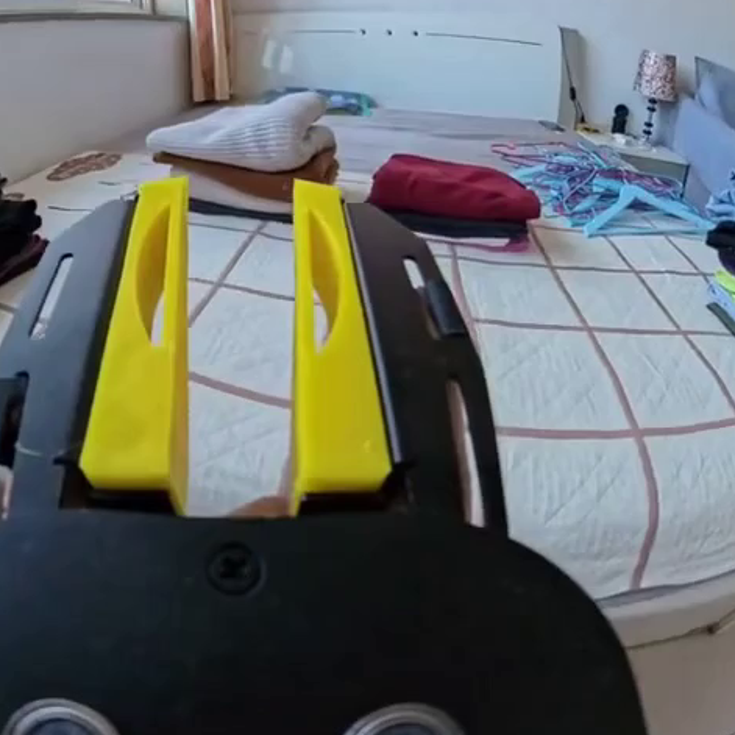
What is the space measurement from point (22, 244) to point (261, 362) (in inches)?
19.48

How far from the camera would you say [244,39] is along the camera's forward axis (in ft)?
6.429

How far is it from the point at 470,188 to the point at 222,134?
496 millimetres

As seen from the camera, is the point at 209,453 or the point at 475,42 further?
the point at 475,42

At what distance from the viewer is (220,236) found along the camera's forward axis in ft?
2.529

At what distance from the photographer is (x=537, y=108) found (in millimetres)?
2126

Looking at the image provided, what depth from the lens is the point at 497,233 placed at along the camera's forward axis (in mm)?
786

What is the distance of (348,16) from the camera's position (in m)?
1.900

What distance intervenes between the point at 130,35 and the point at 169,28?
1.181ft

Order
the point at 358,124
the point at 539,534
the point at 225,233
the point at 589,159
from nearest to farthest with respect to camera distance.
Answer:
the point at 539,534 < the point at 225,233 < the point at 589,159 < the point at 358,124

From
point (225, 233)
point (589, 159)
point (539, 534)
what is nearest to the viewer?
point (539, 534)

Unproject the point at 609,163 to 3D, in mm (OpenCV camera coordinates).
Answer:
(745, -527, 1125)

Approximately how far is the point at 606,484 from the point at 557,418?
3.74 inches

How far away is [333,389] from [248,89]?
2.668 m

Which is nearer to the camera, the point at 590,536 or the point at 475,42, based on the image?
the point at 590,536

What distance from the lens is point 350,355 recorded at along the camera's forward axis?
7.9 centimetres

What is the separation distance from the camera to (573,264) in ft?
2.666

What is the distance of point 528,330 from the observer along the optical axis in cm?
63.6

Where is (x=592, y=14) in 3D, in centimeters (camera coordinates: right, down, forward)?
(143.9, -179.0, 183.0)

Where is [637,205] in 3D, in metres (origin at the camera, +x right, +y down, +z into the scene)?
(0.775, -0.380, 1.076)

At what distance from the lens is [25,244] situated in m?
0.578

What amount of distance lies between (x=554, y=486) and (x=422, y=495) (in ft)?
1.406
